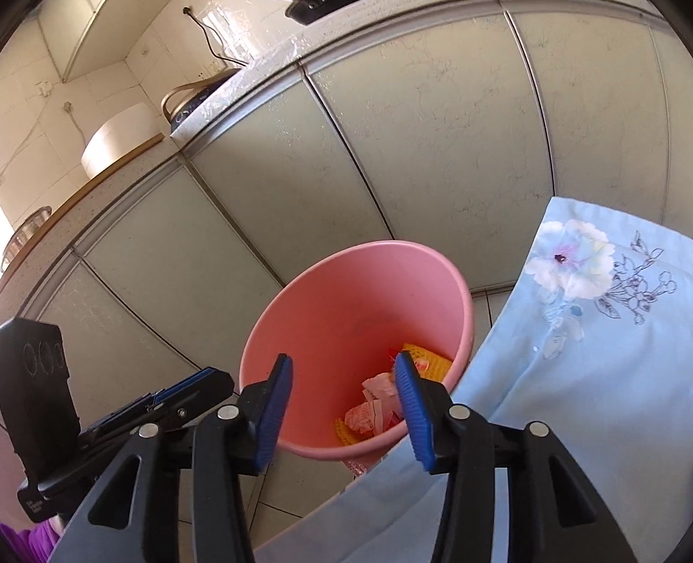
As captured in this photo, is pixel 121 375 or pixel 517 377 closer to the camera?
pixel 517 377

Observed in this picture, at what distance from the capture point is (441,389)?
91 millimetres

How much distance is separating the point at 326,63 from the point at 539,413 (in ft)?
1.825

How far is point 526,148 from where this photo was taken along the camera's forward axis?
41.1 centimetres

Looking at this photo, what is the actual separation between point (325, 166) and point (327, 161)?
0.049 ft

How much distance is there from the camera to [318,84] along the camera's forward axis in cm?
41.9

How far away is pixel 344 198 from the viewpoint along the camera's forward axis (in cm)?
59.5

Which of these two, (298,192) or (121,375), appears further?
(298,192)

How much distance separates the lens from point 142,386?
1.313 ft

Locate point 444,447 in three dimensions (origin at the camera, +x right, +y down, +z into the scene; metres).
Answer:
(0.027, 0.046, 0.064)

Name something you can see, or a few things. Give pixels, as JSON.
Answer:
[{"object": "light blue floral cloth", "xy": [592, 328]}]

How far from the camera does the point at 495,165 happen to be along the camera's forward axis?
1.506 ft

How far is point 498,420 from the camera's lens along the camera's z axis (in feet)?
0.424

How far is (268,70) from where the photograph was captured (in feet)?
1.301

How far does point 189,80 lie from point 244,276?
3.267 ft

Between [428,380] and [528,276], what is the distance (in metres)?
0.142

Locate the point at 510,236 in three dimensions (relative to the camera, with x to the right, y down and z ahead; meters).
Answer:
(0.377, -0.106, 0.559)

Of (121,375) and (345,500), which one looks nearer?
(345,500)
